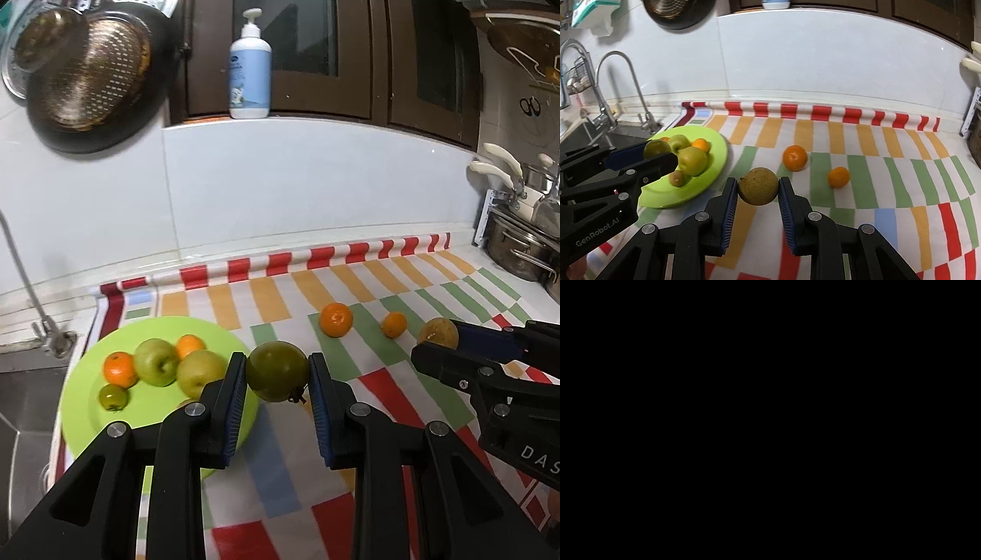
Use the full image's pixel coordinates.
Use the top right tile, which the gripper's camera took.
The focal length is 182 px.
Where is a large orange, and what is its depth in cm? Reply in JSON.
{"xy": [794, 158], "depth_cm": 27.5}
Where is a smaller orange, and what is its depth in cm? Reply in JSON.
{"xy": [837, 177], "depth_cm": 24.1}
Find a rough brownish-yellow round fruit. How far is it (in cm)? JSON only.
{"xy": [758, 186], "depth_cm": 10.9}
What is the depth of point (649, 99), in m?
0.526
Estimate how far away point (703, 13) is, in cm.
32.7
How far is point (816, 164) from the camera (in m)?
0.298
